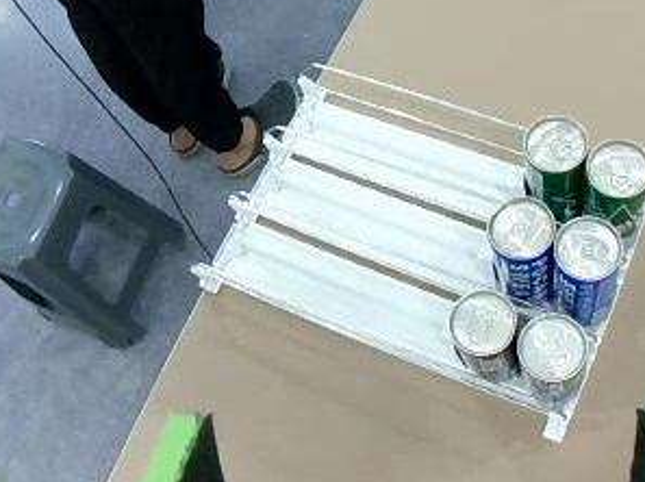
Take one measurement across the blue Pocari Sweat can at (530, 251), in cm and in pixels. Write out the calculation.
Physical size: about 4.4 cm
Edge pixels: (494, 251), (552, 251)
Apparent size = 552 - 494 = 58 px
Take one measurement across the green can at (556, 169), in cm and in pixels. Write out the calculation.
Physical size: about 4.6 cm
Edge pixels: (526, 169), (585, 169)
Apparent size = 585 - 526 = 59 px
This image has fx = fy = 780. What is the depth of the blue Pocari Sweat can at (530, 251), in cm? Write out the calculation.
Distance from the camera = focal length * physical size / apparent size = 780 * 4.4 / 58 = 59.2 cm
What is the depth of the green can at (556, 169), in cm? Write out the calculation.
Distance from the camera = focal length * physical size / apparent size = 780 * 4.6 / 59 = 60.8 cm
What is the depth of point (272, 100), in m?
1.901
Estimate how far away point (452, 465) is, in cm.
65.2
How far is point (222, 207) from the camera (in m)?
1.835
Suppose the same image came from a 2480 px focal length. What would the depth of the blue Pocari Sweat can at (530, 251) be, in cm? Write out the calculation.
Distance from the camera = focal length * physical size / apparent size = 2480 * 4.4 / 58 = 188.1 cm
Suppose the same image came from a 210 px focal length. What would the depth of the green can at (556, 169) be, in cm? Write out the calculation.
Distance from the camera = focal length * physical size / apparent size = 210 * 4.6 / 59 = 16.4 cm
